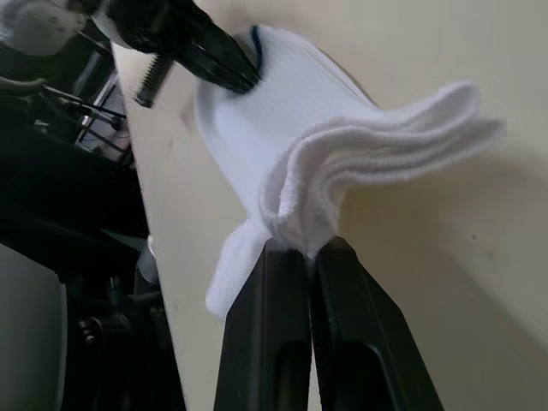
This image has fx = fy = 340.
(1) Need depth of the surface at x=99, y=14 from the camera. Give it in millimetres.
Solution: 198 millimetres
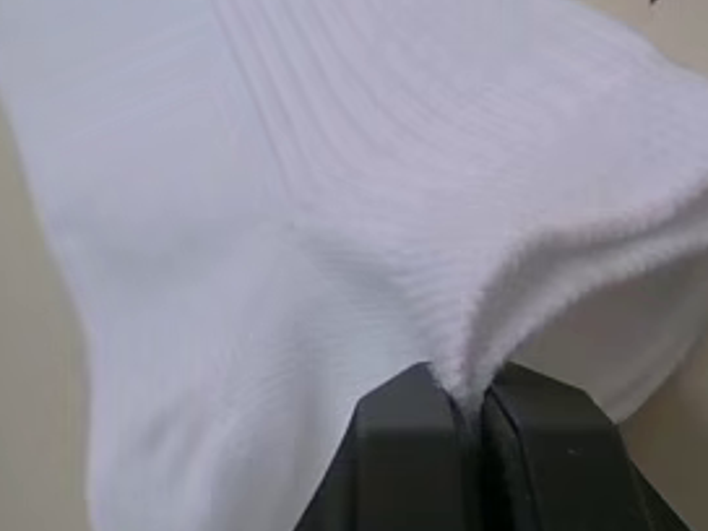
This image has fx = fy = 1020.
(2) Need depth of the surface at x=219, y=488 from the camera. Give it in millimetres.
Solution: 121 millimetres
